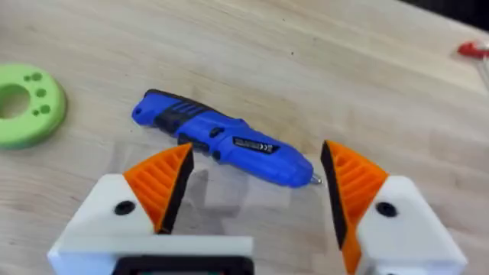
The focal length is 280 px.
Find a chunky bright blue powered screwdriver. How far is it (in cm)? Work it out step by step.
Position in the image: (221, 136)
Edges: (220, 163), (238, 118)
Size in the image = sqrt((238 - 220)**2 + (163 - 118)**2) = 48 px
Physical size ~ 5.3 cm
Distance from the camera = focal length * physical size / size in the image = 280 * 5.3 / 48 = 30.9 cm
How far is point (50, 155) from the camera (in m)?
0.295
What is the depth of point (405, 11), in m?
0.475
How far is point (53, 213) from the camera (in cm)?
27.9
